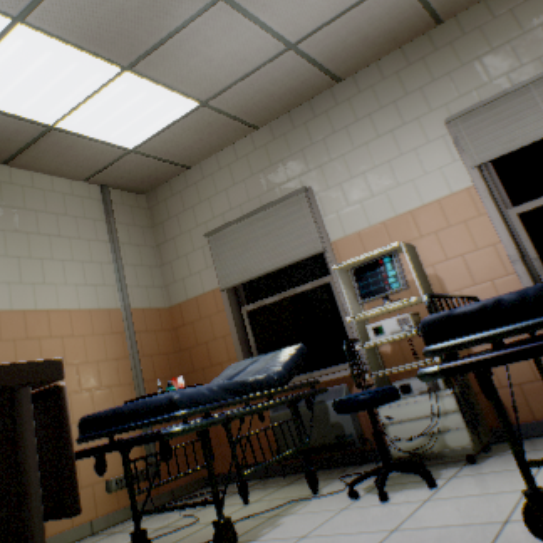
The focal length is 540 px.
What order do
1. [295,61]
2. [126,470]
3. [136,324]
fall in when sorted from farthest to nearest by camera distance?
[136,324], [295,61], [126,470]

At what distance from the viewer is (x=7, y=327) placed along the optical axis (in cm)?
445

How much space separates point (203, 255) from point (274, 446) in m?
2.03

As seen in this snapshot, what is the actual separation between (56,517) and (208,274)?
16.2ft

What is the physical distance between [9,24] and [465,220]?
3.81m

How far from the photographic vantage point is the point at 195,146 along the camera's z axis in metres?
5.64

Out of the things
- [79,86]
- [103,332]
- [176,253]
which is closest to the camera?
[79,86]

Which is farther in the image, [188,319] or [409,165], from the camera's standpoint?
[188,319]

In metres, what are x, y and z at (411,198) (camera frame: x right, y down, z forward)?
(1.19, -0.67, 4.88)

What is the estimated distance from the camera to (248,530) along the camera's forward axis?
3539 mm

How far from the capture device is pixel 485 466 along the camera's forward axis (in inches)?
150

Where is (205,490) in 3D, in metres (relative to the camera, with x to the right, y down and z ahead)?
(-0.70, 2.08, 5.68)

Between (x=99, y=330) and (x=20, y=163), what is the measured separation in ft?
6.02

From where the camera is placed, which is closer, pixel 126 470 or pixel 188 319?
pixel 126 470

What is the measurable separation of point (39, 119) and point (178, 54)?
4.53 feet

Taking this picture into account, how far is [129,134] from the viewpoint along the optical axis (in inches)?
196

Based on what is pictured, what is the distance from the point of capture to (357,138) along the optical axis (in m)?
5.13

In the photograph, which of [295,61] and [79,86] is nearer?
[79,86]

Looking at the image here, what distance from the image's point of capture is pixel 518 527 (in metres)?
2.53

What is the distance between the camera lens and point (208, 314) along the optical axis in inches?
235

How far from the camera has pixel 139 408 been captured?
302 cm

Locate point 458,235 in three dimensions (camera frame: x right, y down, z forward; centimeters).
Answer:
(149, -34, 468)

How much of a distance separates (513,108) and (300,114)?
1.93m
